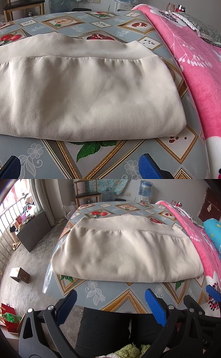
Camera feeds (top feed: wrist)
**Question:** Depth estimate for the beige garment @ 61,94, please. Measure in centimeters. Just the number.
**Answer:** 21.7

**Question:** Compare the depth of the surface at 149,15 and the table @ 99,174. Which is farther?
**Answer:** surface at 149,15

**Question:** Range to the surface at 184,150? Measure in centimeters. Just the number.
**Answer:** 20.3

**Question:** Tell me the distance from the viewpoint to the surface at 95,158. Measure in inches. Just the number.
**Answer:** 7.0

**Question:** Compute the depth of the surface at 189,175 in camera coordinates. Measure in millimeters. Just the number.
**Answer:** 175

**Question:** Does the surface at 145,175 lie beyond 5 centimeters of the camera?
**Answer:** Yep

